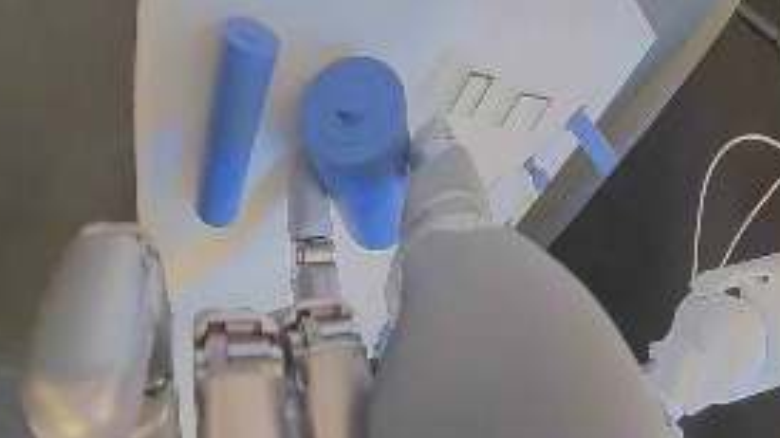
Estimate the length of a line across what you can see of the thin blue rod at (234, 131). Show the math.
Actual size ~ 4.8 cm
Opposite edges: (219, 227), (252, 22)
Apparent size = sqrt((252 - 219)**2 + (227 - 22)**2) = 208 px
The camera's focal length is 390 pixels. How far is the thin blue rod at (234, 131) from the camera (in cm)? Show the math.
Depth = focal length * actual size / apparent size = 390 * 4.8 / 208 = 9.0 cm
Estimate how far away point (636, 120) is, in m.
0.481
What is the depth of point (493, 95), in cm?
15.6
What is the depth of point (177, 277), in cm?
13.3
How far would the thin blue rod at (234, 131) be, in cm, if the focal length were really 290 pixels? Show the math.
Depth = focal length * actual size / apparent size = 290 * 4.8 / 208 = 6.7 cm
